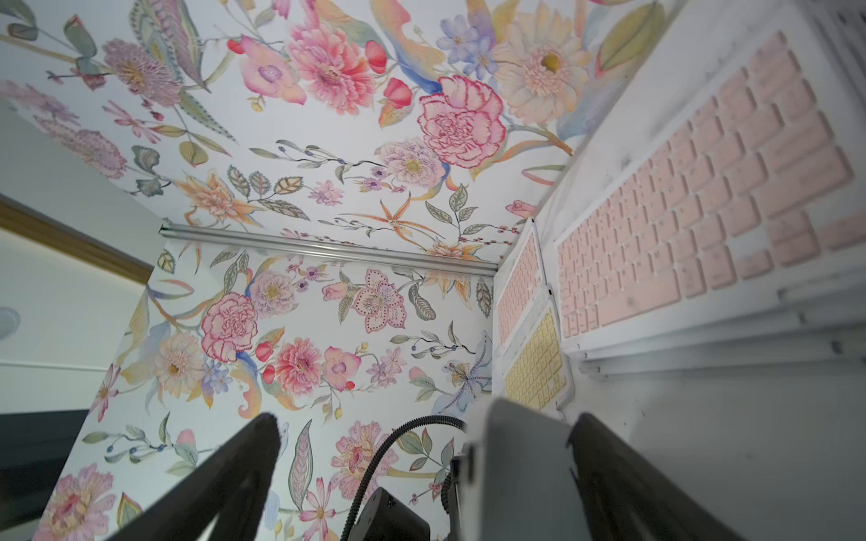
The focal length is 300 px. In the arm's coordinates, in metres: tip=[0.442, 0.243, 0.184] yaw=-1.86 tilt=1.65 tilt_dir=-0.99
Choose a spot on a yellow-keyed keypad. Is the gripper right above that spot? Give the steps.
Yellow-keyed keypad: pixel (533, 380)
Where the gripper would land: right of the image
Offset right in the image ~ -0.005 m
Offset up in the image ~ 0.371 m
Image right, in the arm's axes = (cos(yaw), sin(yaw)) = (cos(-1.86), sin(-1.86)) = (-0.285, -0.958)
Image up, in the arm's axes = (-sin(yaw), cos(yaw)) = (0.958, -0.285)
Move = offset right * image right + offset up * image up = -0.005 * (-0.285, -0.958) + 0.371 * (0.958, -0.285) = (0.357, -0.101) m
New position = tip + move = (0.442, 0.243) + (0.357, -0.101) = (0.799, 0.142) m
Length of the move = sqrt(0.357**2 + (-0.101)**2) = 0.371 m
Lined up (within 0.02 m)? 0.371 >= 0.02, so no
